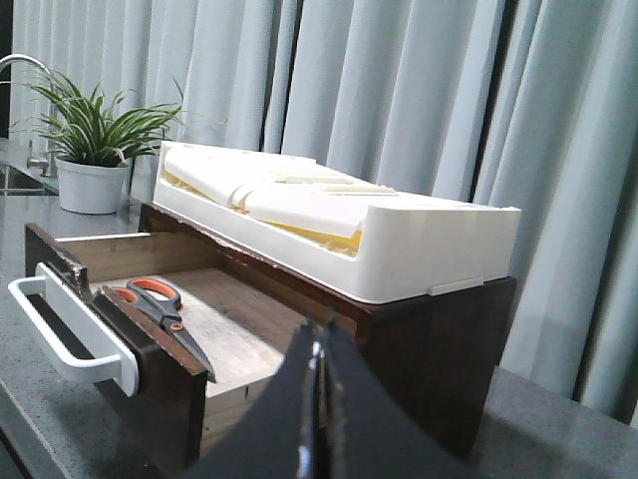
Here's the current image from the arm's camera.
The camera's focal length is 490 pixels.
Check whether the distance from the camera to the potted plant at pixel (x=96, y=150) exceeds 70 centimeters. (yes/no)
Yes

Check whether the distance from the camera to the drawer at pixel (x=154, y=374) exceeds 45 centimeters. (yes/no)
No

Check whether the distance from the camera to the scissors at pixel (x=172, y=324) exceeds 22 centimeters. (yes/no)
Yes

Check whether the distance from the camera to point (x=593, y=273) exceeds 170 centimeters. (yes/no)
No

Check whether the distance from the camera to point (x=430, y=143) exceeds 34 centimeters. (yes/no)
Yes

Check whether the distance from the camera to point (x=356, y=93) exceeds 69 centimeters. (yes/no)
Yes

